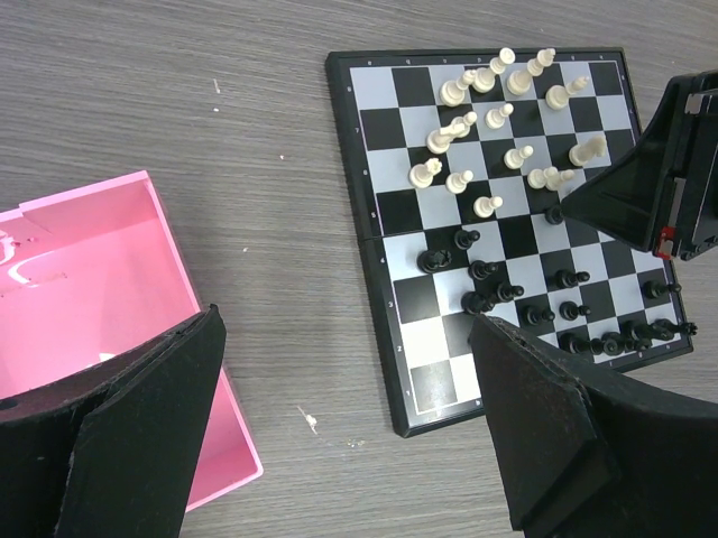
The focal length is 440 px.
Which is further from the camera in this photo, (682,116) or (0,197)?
(0,197)

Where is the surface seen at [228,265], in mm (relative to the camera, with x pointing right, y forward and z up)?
(-89, 299, 4)

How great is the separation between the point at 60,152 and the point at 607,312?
41.8 cm

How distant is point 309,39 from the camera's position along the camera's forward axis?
0.33 metres

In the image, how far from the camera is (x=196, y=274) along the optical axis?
29.3cm

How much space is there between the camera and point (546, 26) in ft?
1.29

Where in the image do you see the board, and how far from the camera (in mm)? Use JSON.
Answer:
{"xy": [432, 385], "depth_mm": 312}

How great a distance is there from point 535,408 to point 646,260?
350 millimetres

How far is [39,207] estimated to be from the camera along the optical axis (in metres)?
0.20

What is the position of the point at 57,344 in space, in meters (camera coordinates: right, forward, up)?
(-0.184, 0.265, -0.045)

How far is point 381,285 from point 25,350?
0.737ft

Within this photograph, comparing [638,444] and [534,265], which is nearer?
[638,444]

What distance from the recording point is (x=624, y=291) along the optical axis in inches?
14.44

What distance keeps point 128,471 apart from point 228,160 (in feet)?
0.83

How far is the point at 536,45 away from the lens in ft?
1.27

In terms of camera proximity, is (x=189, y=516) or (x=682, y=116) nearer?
(x=682, y=116)

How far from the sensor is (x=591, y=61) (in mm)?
386

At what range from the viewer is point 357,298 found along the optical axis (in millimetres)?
321
